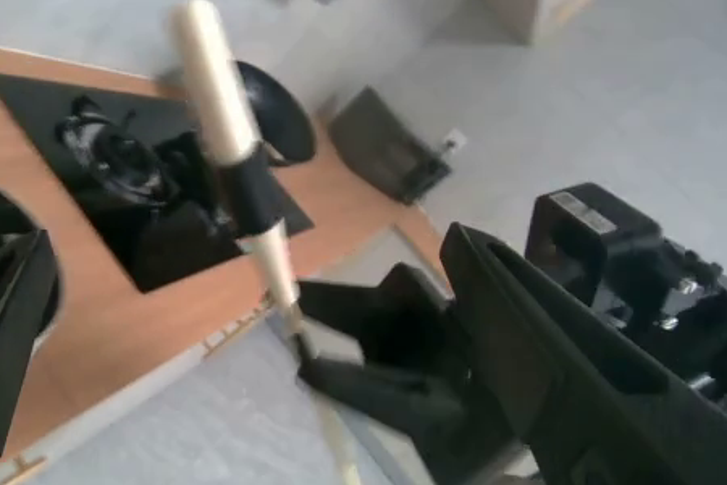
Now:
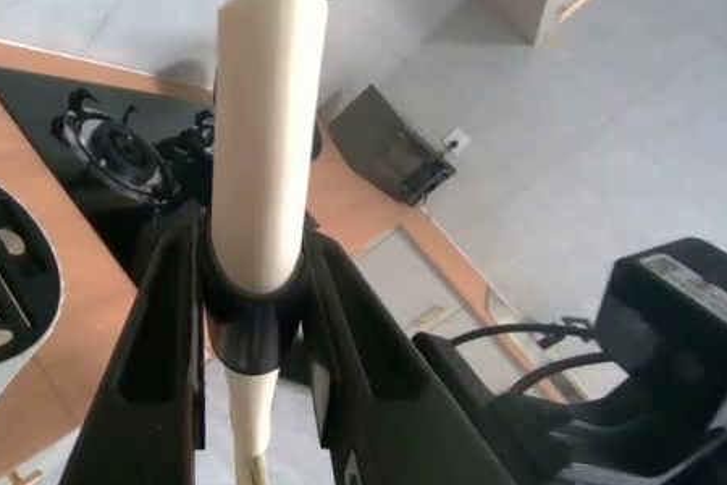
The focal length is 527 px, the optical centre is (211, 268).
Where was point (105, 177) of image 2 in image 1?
[105, 179]
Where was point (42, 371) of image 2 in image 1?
[44, 364]
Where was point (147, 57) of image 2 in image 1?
[146, 62]
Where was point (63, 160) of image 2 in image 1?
[67, 164]
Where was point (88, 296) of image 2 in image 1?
[90, 295]
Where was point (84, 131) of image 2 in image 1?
[86, 136]
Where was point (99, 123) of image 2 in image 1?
[100, 128]
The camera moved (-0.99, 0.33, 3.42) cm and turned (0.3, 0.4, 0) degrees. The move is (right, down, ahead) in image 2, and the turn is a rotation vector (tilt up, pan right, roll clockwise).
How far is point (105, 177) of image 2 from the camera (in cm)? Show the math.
In image 1: (105, 179)
Lens distortion: small
With the camera's turn undone = (105, 179) rotated by (-0.3, -0.4, 0) degrees = (101, 182)
Disparity in y = 182 - 177 = 5 px, too small to triangulate
Depth by eye: about 80.8 cm
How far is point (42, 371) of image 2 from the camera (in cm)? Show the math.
In image 1: (44, 364)
Lens distortion: small
With the camera's turn undone = (44, 364) rotated by (-0.3, -0.4, 0) degrees = (40, 367)
Disparity in y = 367 - 371 = -4 px, too small to triangulate
Depth by eye: about 50.3 cm
